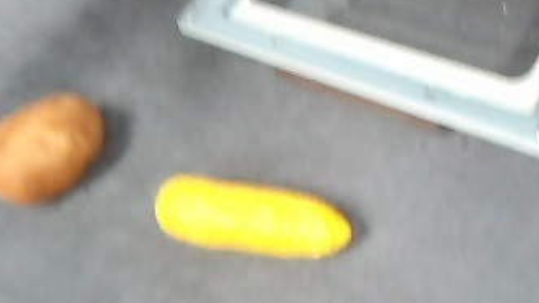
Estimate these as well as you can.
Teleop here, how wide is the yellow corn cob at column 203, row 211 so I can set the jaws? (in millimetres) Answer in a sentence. Side to side, the width of the yellow corn cob at column 203, row 211 is about 44 millimetres.
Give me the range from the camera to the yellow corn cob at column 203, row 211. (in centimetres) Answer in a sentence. The yellow corn cob at column 203, row 211 appears at a camera distance of 46.7 centimetres.
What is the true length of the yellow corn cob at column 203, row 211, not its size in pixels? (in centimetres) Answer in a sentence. Lengthwise, the yellow corn cob at column 203, row 211 comes in at around 13.1 centimetres.
